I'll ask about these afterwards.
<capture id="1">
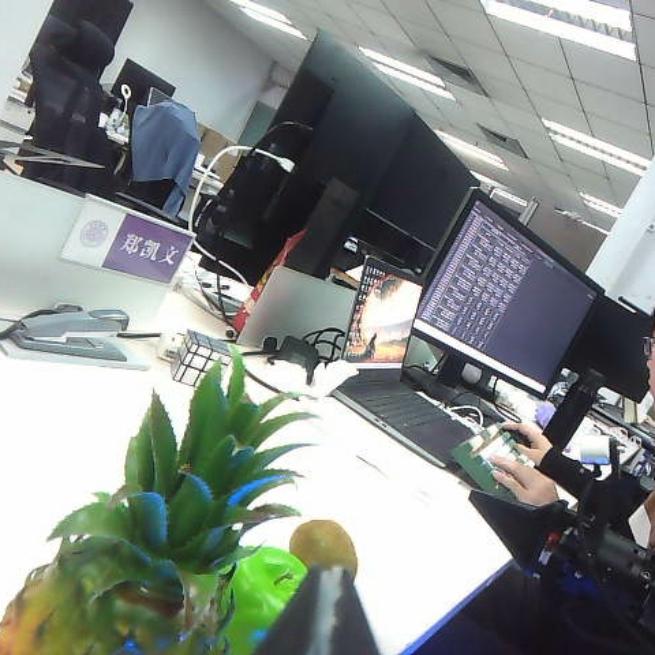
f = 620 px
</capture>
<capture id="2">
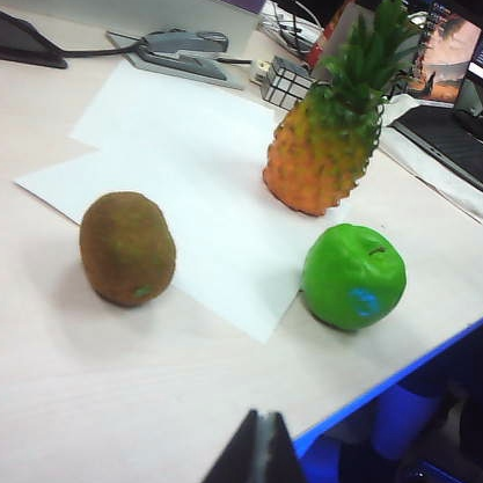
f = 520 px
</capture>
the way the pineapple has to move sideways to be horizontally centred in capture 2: left.
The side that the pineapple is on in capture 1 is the left.
